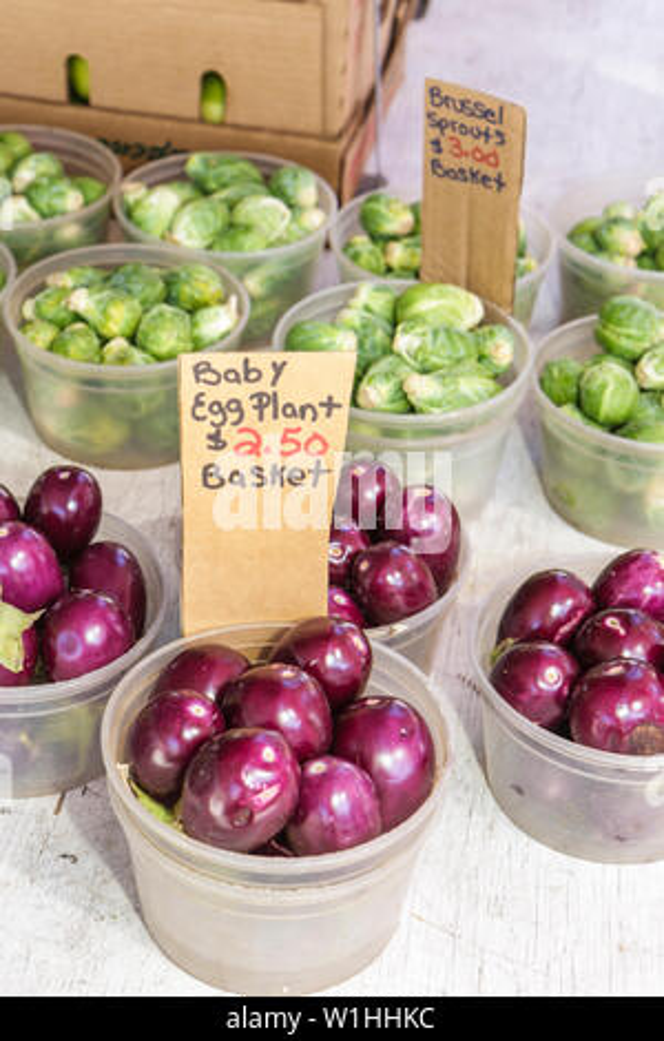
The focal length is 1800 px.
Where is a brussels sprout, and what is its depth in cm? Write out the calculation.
Pixel: (448, 390)
Edge pixels: (406, 393), (501, 388)
Size in pixels = √((501 − 406)² + (393 − 388)²) = 95 px
True size ≈ 4.5 cm
Depth = focal length × true size / size in pixels = 1800 × 4.5 / 95 = 85.3 cm
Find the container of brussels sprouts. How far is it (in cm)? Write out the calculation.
Pixel: (423, 377)
Edge pixels: (333, 289), (501, 455)
Size in pixels = √((501 − 333)² + (455 − 289)²) = 236 px
True size ≈ 11.4 cm
Depth = focal length × true size / size in pixels = 1800 × 11.4 / 236 = 86.9 cm
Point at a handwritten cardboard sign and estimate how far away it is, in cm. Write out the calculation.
Pixel: (260, 483)
Edge pixels: (244, 621), (273, 351)
Size in pixels = √((273 − 244)² + (621 − 351)²) = 272 px
True size ≈ 10.1 cm
Depth = focal length × true size / size in pixels = 1800 × 10.1 / 272 = 66.8 cm
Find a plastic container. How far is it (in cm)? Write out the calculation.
Pixel: (266, 891)
Edge pixels: (160, 652), (333, 980)
Size in pixels = √((333 − 160)² + (980 − 652)²) = 371 px
True size ≈ 12.7 cm
Depth = focal length × true size / size in pixels = 1800 × 12.7 / 371 = 61.6 cm
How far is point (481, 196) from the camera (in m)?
0.887
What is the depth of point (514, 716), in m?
0.671
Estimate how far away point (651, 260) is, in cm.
98.3
